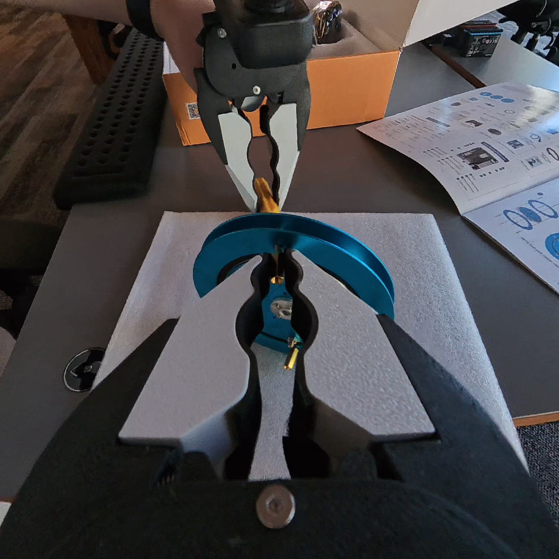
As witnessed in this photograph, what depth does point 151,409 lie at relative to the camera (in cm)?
6.9

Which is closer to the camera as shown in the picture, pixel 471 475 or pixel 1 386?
pixel 471 475

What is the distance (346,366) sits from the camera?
79 mm

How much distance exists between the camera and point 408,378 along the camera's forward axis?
0.248 ft

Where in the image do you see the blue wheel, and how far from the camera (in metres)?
(292,232), 0.146 metres

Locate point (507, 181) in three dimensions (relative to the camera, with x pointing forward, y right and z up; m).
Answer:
(0.348, 0.250, 0.106)

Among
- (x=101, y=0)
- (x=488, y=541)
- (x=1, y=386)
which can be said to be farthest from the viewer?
(x=101, y=0)

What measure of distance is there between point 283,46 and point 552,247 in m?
0.293

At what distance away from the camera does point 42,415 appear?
0.218m

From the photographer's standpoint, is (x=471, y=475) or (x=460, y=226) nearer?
(x=471, y=475)

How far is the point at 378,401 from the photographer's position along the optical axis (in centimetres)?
7.0

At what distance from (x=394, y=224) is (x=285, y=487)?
306mm

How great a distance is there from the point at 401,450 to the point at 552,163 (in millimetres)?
447

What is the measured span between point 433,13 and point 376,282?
404mm

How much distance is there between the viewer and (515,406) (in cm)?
21.1

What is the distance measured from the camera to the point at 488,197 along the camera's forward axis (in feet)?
1.115

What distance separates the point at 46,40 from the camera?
10.356 ft

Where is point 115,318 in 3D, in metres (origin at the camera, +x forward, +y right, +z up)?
(0.266, -0.136, -0.033)
